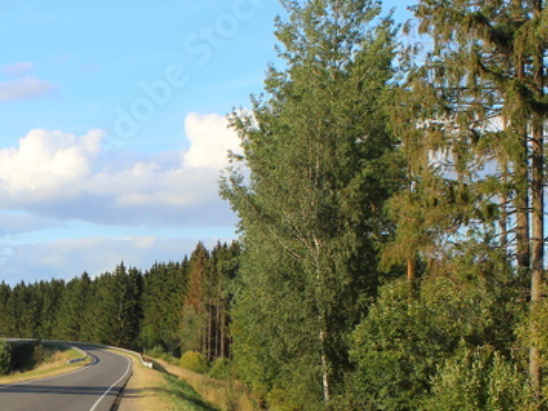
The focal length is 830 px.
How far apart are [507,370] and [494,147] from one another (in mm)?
4423

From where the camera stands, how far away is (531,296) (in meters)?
17.6

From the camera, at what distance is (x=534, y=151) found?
1784 cm

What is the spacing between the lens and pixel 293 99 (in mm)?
30419

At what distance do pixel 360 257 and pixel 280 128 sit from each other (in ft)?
18.2

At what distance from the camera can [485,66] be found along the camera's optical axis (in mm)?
17627

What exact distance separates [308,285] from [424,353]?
6.86 meters

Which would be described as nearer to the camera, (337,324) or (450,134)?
(450,134)

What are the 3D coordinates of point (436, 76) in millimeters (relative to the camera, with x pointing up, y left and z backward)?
(2475, -3049, -18176)

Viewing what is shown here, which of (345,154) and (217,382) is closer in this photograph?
(345,154)

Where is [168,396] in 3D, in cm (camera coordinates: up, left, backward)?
(-677, 367, -2882)

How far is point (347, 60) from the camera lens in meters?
30.6

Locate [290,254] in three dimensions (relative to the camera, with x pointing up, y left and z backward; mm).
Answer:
(-1681, -445, -28271)

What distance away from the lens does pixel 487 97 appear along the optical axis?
59.5ft

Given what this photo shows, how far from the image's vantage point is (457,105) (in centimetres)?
1839

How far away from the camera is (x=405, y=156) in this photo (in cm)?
1870

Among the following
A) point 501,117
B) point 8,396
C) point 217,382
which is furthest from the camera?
point 217,382

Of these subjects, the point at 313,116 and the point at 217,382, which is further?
the point at 217,382

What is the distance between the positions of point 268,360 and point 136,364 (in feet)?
124

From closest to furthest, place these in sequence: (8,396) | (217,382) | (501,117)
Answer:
(501,117)
(8,396)
(217,382)

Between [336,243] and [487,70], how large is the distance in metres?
10.8

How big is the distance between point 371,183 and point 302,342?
5.66m

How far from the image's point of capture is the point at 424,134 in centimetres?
1810
